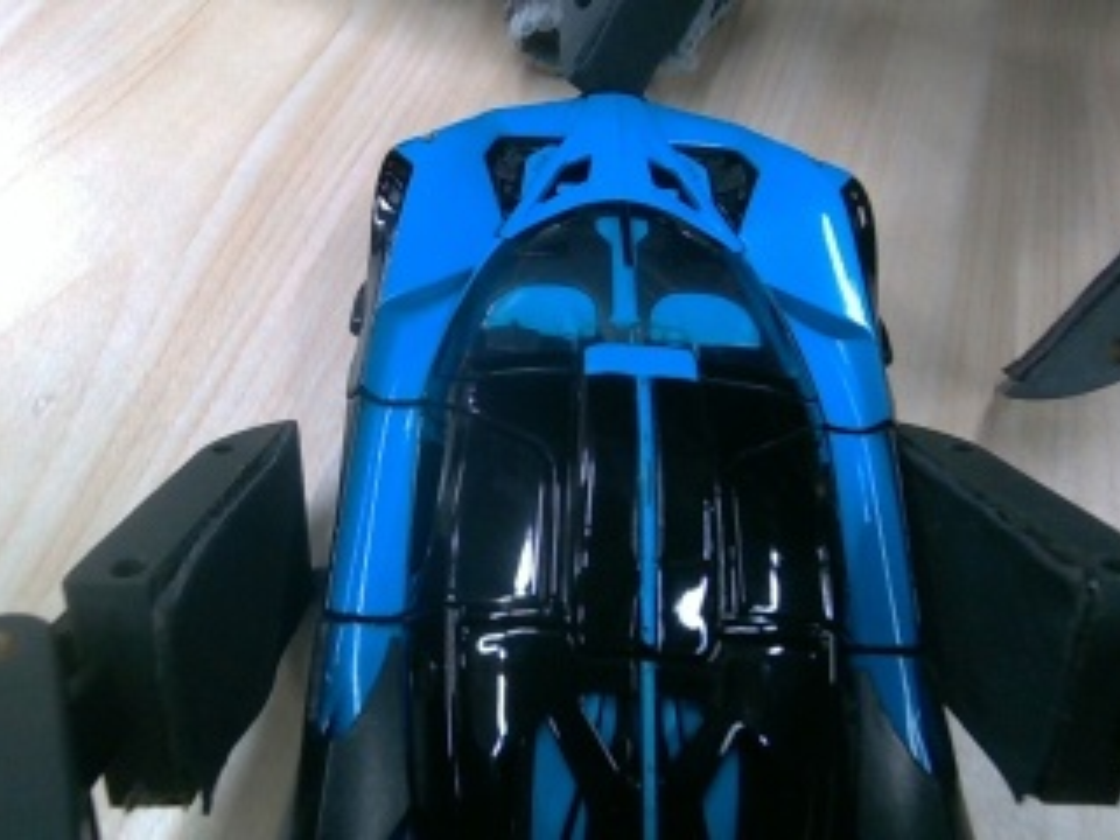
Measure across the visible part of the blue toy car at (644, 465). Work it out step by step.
Real size ≈ 5.6 cm
Edges: (348, 465), (894, 465)
Apparent size = 894 − 348 = 546 px
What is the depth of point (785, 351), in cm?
8.1
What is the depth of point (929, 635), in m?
0.076
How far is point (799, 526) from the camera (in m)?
0.071
